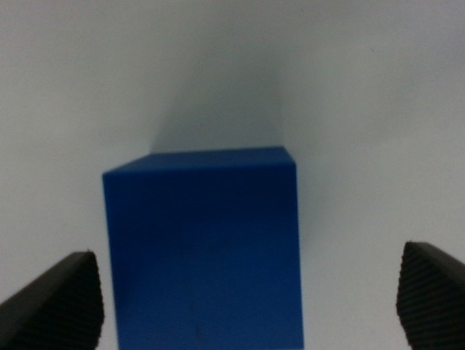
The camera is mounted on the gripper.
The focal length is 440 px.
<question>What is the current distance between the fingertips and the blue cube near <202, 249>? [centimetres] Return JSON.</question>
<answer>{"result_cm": 2}</answer>
